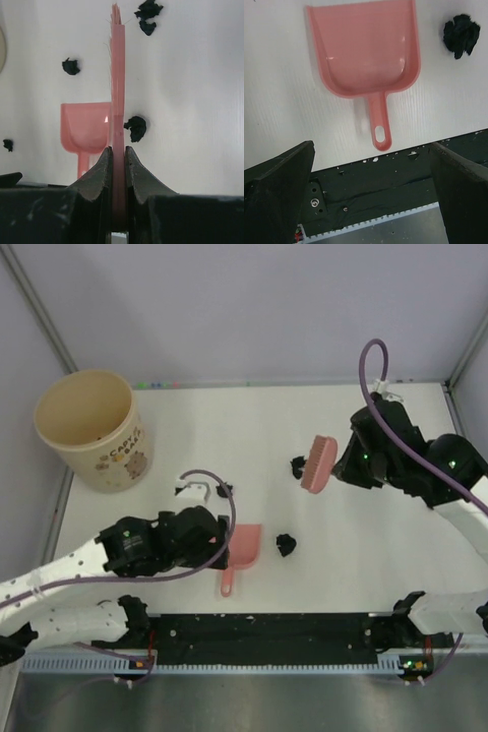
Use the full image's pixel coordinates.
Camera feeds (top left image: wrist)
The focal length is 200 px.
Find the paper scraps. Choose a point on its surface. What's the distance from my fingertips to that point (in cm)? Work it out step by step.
Where the fingertips would meet: at (120, 150), depth ≈ 14.9 cm
Paper scraps: at (135, 127), depth ≈ 43.8 cm
Forward = object depth - fingertip depth = 43.8 - 14.9 = 28.9 cm
Right of the fingertips ≈ 2.7 cm
Down from the fingertips ≈ -1.1 cm
Distance = √(forward² + right² + down²) = √(28.9² + 2.7² + (-1.1)²) = 29.0 cm
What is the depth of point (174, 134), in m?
0.437
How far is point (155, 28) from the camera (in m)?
0.417
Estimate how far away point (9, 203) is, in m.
0.033
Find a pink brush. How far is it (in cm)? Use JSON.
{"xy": [118, 76], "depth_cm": 14.2}
